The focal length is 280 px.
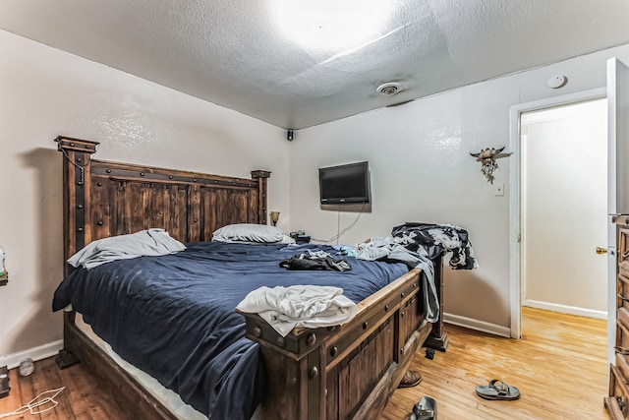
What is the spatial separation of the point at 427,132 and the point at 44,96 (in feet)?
10.9

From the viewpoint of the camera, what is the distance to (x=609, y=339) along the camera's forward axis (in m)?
1.59

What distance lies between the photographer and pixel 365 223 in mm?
3398

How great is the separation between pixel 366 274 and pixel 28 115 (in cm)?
265

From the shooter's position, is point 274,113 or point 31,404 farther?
point 274,113

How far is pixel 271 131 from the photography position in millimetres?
3953

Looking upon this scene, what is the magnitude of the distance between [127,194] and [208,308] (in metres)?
2.02

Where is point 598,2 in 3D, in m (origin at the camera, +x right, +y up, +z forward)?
(1.64, 1.20, 1.63)

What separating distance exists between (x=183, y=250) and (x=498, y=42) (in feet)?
9.53

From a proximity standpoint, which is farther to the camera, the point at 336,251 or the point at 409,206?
the point at 409,206

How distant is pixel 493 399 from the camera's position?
1608 millimetres

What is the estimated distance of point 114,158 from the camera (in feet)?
8.12

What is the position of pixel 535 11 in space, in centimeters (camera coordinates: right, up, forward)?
(133, 120, 171)

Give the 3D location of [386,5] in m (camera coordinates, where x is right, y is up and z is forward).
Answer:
(0.43, 1.21, 1.67)

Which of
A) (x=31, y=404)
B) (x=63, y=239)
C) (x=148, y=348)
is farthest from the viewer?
(x=63, y=239)

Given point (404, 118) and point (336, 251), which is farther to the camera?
point (404, 118)

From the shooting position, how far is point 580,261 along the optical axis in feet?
9.78

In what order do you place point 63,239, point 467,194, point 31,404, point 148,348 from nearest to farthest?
point 148,348 → point 31,404 → point 63,239 → point 467,194

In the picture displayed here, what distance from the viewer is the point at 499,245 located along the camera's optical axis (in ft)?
8.29

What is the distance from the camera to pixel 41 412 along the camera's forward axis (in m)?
1.51

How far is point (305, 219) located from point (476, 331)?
2.36 meters

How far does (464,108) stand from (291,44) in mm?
1762

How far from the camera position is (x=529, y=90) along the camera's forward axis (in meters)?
2.41
